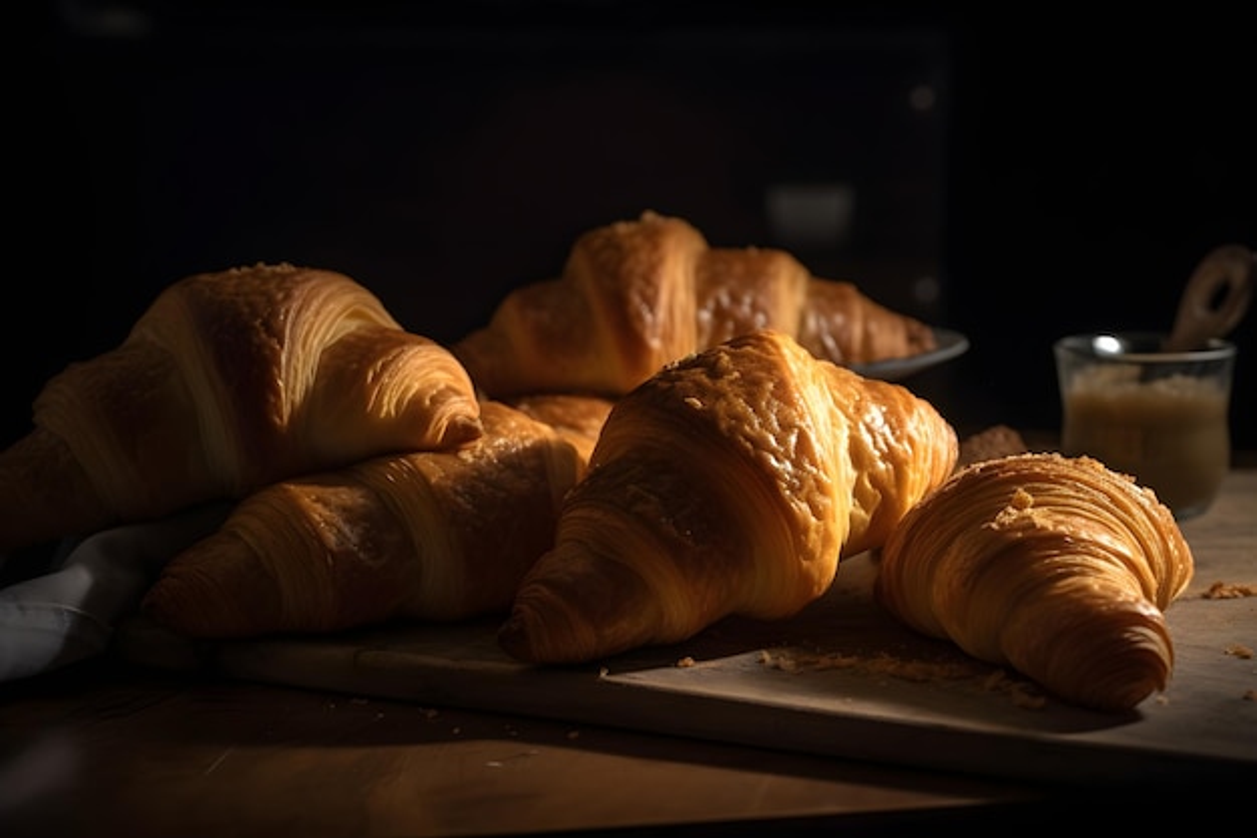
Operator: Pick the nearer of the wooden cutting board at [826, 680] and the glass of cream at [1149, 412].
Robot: The wooden cutting board.
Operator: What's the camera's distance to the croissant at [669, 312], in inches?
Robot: Approx. 28.9in.
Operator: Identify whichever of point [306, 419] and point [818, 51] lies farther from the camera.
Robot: Point [818, 51].
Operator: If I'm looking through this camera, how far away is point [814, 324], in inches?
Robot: Approx. 29.8in.
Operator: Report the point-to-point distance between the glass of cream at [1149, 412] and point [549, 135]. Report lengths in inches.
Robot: Approx. 10.4in.
